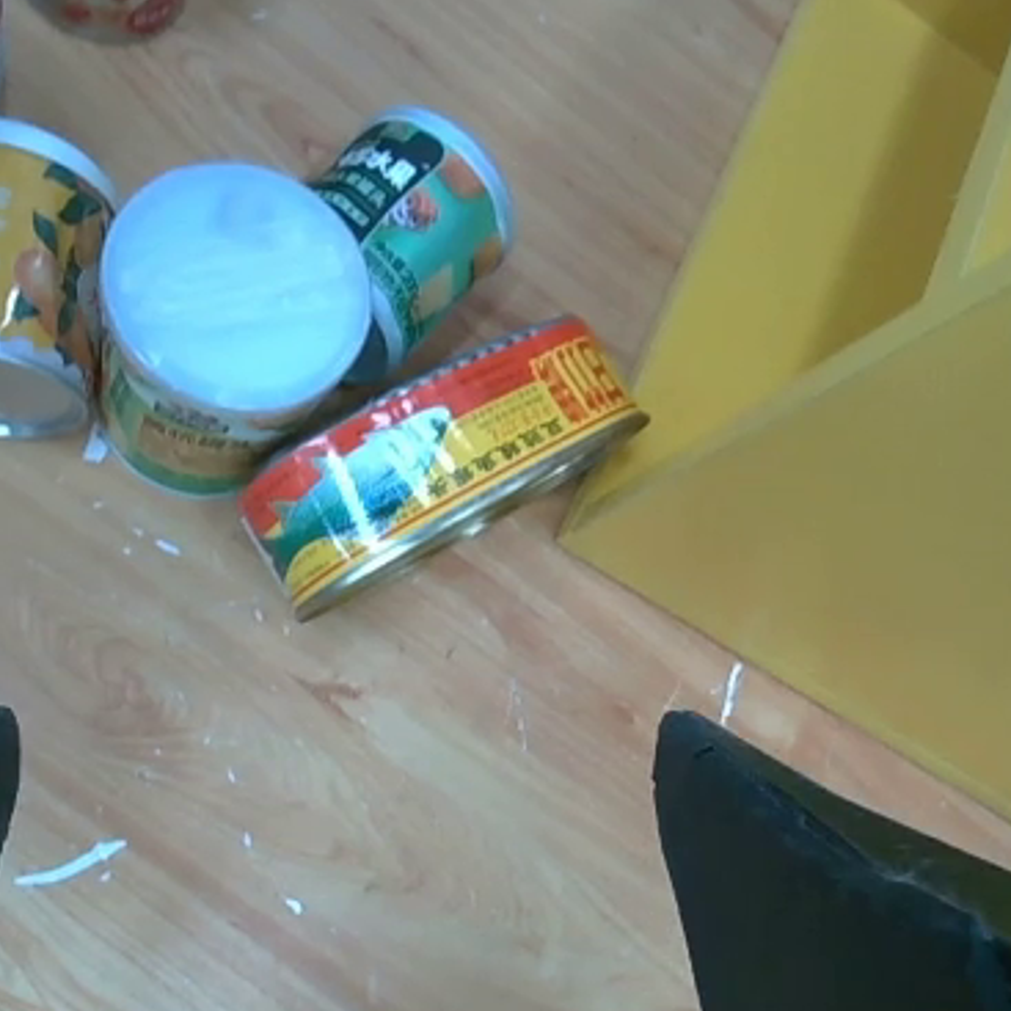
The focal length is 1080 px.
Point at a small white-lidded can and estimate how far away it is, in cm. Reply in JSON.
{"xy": [235, 287], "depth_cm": 29.5}
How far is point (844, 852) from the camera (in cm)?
9.4
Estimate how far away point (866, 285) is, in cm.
46.2
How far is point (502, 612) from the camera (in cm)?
39.3
